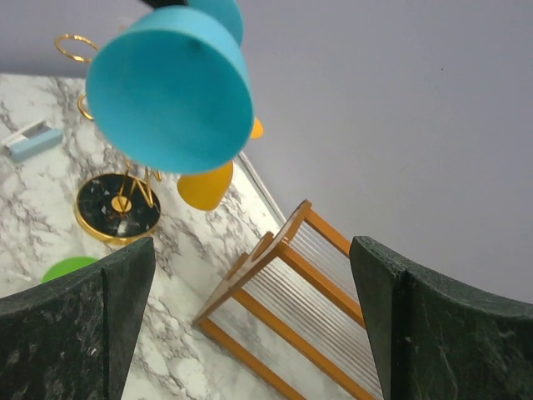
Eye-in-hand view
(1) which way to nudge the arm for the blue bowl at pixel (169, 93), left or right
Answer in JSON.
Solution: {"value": "left"}
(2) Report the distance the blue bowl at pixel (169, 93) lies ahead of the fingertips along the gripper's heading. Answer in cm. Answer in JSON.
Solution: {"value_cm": 8.7}
